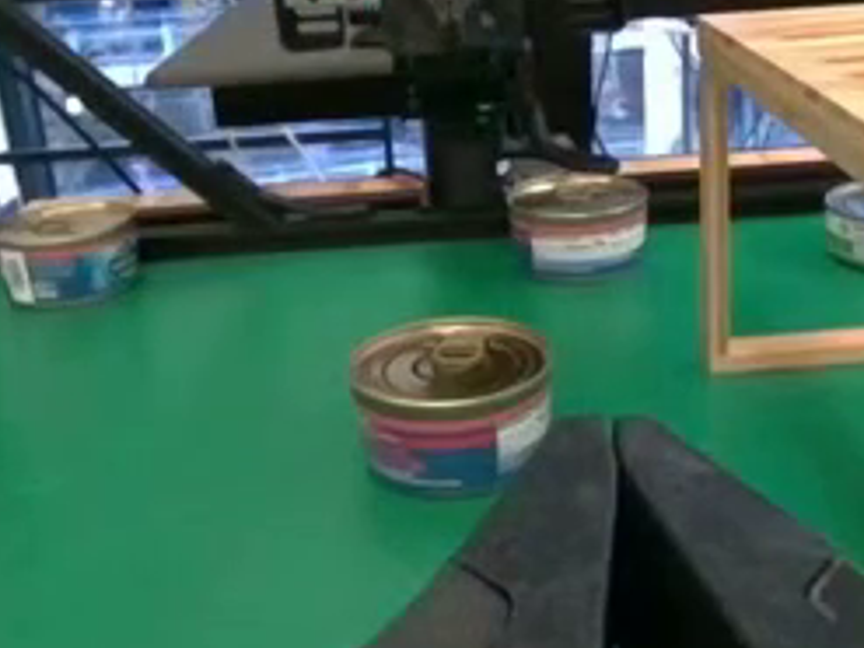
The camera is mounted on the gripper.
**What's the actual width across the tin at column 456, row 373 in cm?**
8 centimeters

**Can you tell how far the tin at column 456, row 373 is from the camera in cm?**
49 centimeters

